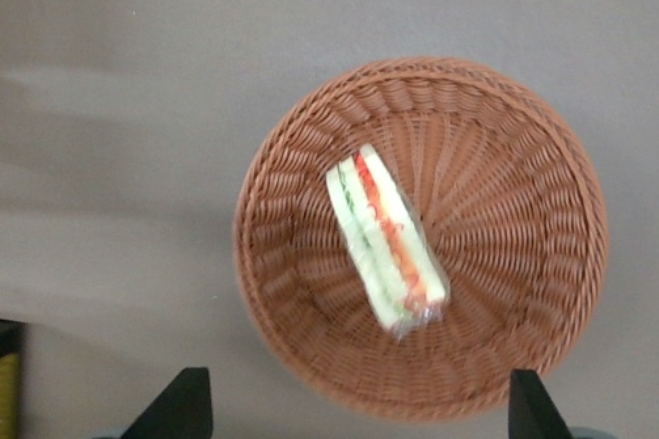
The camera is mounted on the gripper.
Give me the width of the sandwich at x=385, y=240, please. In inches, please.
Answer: Approximately 2.1 in.
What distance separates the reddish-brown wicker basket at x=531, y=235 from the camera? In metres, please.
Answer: Approximately 0.440 m.
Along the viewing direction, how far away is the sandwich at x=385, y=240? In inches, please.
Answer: Approximately 14.0 in.
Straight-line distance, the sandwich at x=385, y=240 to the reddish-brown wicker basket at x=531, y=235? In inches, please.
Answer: Approximately 5.9 in.
